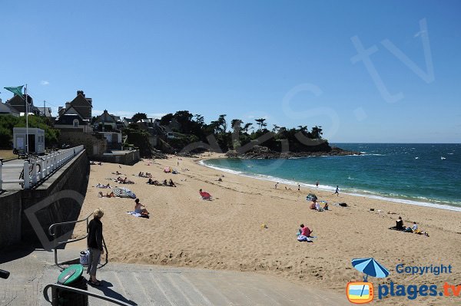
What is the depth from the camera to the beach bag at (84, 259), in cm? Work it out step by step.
Edge pixels: (85, 250), (83, 266)
True size across the line of sight ≈ 33.4 cm
Size in the image = √((85 - 83)² + (266 - 250)²) = 16 px
Focal length ≈ 330 px
Distance from the camera = focal length · true size / size in the image = 330 · 33.4 / 16 = 688.9 cm
